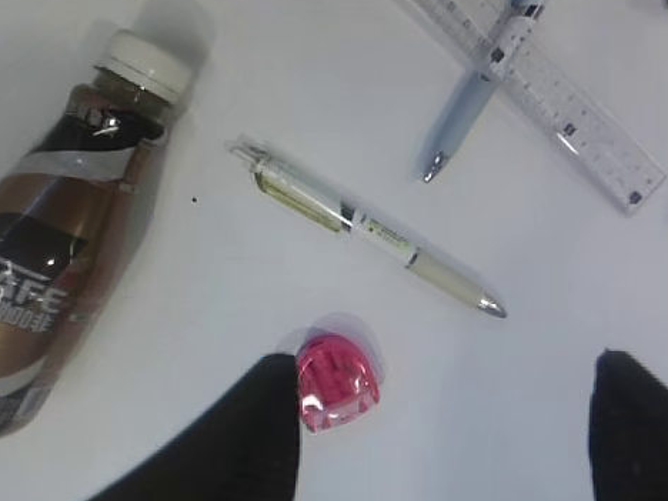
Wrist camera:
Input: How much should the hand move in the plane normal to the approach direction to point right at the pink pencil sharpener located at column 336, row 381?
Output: Left 0.047 metres and down 0.113 metres
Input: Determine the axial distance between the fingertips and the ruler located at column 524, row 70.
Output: 0.226 metres
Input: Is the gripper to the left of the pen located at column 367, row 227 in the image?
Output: No
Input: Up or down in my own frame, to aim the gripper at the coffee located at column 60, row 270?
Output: Down
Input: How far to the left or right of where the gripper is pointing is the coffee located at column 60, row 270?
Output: Left 0.143 metres
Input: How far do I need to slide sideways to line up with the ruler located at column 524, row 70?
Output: Right 0.039 metres
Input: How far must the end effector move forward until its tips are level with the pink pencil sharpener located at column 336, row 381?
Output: 0.172 metres
